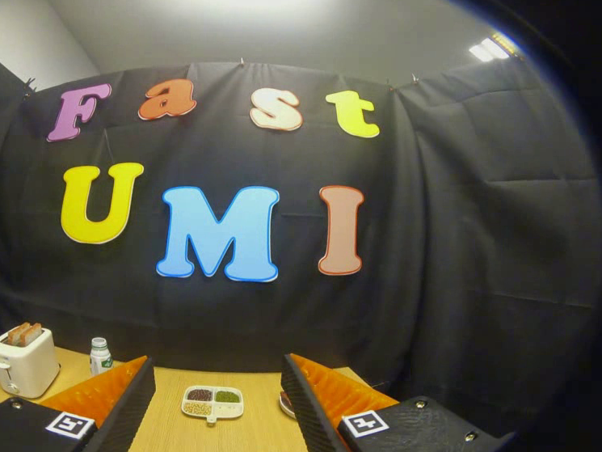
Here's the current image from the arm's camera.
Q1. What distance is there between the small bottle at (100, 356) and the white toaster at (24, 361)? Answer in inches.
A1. 7.9 inches.

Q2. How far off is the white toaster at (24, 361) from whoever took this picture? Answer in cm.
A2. 25.1 centimeters.

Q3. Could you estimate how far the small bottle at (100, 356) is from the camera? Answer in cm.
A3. 40.3 centimeters.

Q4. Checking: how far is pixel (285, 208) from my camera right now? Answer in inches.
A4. 29.9 inches.

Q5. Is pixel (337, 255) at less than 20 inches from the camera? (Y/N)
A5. N.

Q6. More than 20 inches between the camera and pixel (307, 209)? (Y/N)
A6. Y.

